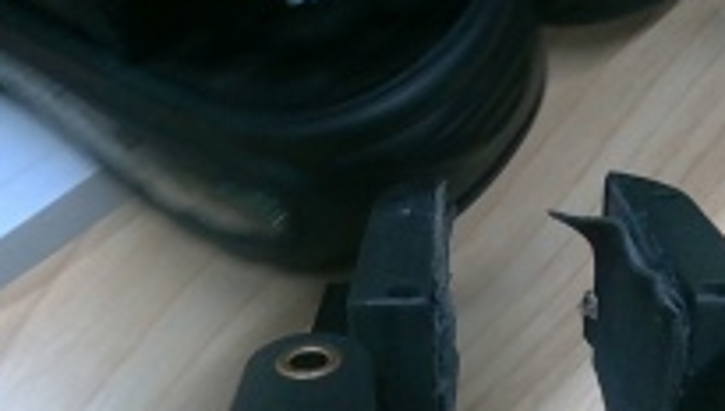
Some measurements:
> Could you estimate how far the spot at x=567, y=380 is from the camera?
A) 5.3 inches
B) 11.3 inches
A
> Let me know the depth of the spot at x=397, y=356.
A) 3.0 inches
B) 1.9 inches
A
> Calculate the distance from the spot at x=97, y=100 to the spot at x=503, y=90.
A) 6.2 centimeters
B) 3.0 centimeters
A
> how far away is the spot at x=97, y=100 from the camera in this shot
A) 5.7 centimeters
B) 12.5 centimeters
B
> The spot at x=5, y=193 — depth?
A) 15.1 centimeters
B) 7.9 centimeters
A
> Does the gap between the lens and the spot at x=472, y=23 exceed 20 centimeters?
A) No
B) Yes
A
